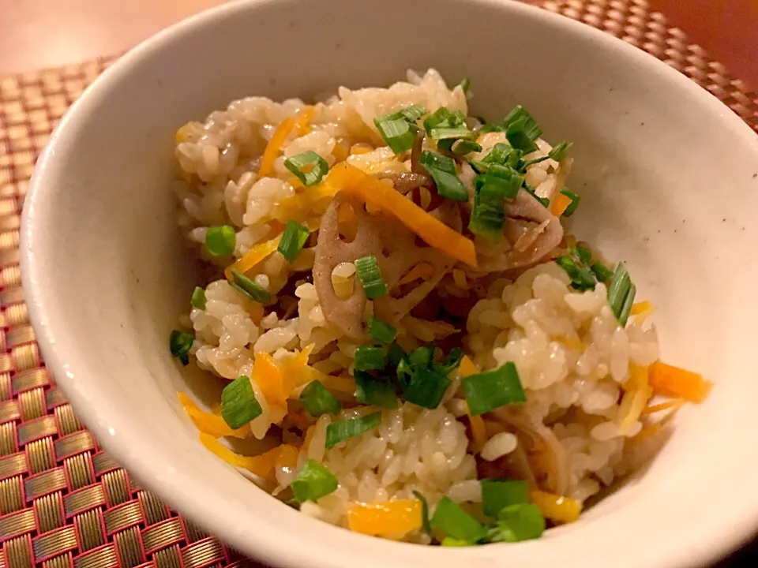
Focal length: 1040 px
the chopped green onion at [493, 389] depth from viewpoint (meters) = 0.175
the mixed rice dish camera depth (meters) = 0.191
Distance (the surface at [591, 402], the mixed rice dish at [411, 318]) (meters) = 0.036
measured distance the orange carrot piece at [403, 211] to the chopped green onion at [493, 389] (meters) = 0.035
